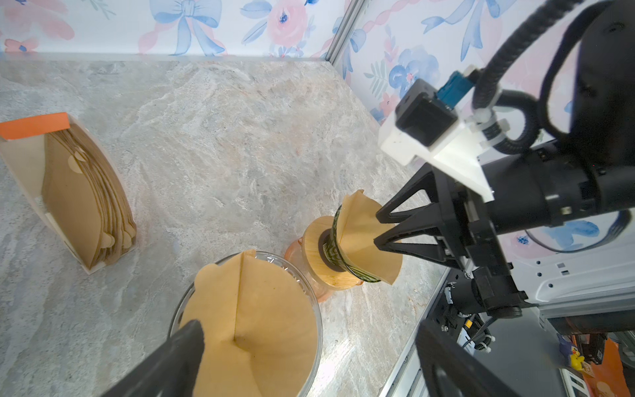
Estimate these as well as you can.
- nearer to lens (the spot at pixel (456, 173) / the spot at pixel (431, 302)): the spot at pixel (456, 173)
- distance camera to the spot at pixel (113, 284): 27.1 cm
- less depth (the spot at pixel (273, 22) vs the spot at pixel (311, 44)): the spot at pixel (273, 22)
